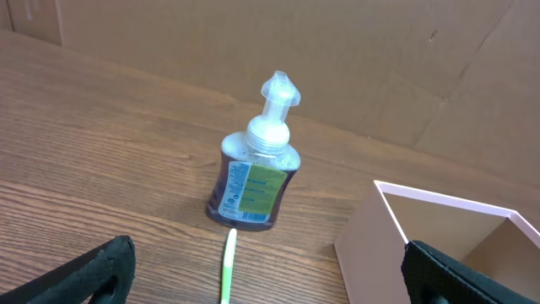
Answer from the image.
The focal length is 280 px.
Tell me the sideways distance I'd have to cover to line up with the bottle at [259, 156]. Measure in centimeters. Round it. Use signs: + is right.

-1

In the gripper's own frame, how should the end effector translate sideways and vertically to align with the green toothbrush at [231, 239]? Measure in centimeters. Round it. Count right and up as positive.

-4, -13

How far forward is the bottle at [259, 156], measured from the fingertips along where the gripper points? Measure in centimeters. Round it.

16

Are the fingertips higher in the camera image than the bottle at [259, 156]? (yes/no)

no

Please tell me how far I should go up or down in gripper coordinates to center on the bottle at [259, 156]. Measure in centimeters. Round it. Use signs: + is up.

-4

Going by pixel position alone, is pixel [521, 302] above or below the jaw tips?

below

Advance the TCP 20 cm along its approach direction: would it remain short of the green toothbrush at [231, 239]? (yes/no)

no

